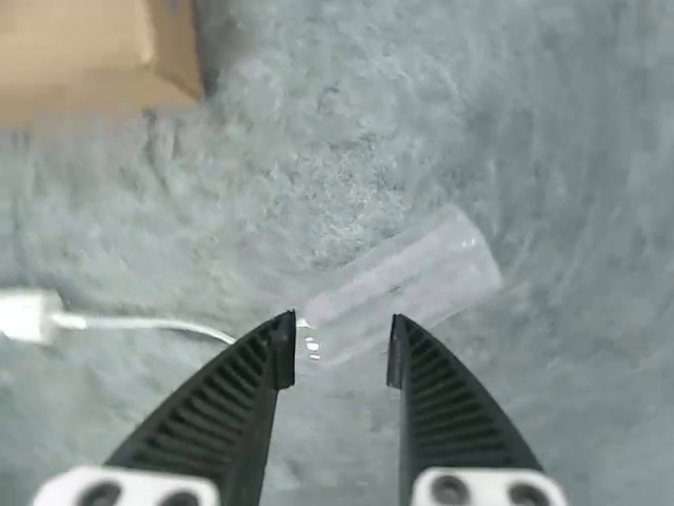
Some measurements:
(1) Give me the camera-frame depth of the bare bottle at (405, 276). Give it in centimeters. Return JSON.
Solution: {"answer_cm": 24.0}
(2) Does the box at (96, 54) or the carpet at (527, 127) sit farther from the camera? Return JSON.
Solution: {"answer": "carpet"}
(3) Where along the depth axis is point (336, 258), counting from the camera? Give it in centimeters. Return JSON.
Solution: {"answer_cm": 24.0}
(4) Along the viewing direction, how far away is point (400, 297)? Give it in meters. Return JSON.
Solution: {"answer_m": 0.240}
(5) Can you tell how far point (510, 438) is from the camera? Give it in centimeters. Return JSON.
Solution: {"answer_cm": 8.8}
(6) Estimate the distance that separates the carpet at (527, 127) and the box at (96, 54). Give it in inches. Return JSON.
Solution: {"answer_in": 7.6}
